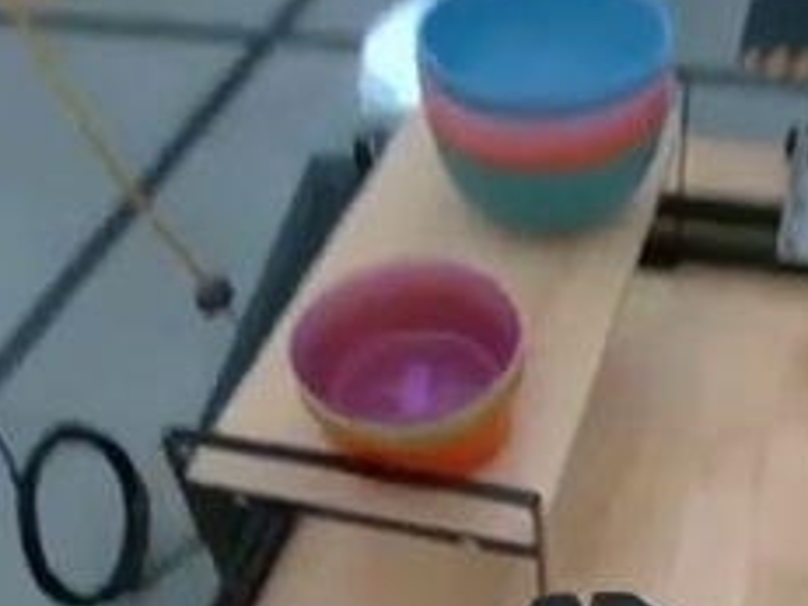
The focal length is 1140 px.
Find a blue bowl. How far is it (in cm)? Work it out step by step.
Pixel: (543, 43)
Opposite edges: (421, 43), (669, 43)
Size in pixels = 669 - 421 = 248 px
True size ≈ 15.1 cm
Depth = focal length * true size / size in pixels = 1140 * 15.1 / 248 = 69.4 cm
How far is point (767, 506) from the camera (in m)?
0.77
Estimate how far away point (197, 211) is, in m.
2.40
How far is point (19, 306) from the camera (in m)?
2.22
